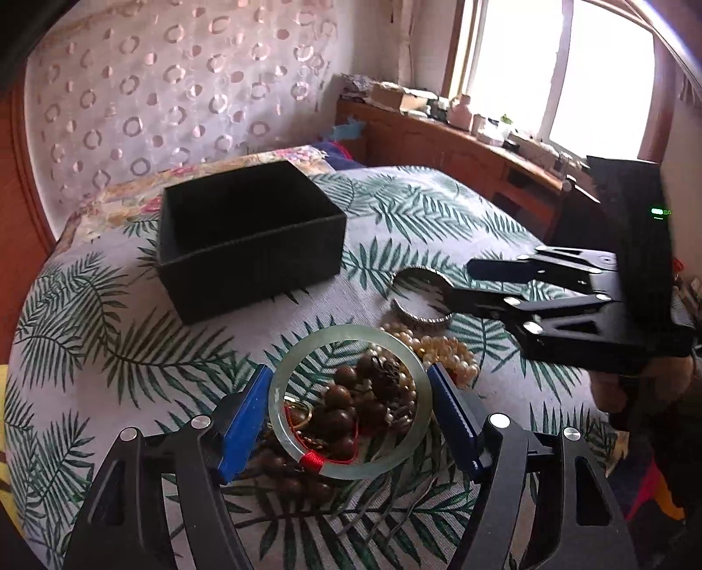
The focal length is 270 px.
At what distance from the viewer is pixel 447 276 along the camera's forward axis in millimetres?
234

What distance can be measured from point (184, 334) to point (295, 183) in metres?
0.161

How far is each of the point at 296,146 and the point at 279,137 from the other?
17.0 centimetres

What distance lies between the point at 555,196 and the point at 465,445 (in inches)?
50.14

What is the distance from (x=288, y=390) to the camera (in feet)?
0.485

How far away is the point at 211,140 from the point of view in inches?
59.58

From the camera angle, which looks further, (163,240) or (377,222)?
(377,222)

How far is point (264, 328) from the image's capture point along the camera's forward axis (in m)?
0.175

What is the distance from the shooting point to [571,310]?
0.361ft

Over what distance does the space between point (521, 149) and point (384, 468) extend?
1.723 metres

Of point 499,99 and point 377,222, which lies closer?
point 377,222

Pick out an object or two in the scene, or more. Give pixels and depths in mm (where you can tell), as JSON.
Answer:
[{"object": "pearl strand", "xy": [448, 351]}, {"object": "open black box", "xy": [250, 237], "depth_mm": 147}, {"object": "silver cuff bangle", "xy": [421, 296]}, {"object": "pale green jade bangle", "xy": [351, 406]}, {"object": "wooden sideboard", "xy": [461, 145], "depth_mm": 1158}]

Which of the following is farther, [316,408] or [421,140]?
[421,140]

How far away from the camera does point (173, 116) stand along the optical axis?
1210 mm

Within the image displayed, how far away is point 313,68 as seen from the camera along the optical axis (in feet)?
4.801

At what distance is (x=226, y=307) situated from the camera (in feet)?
0.569

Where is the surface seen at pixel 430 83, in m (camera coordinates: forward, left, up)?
(1.471, -0.593, 1.599)

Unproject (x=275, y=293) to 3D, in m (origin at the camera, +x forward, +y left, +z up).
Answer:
(0.190, 0.054, 0.003)
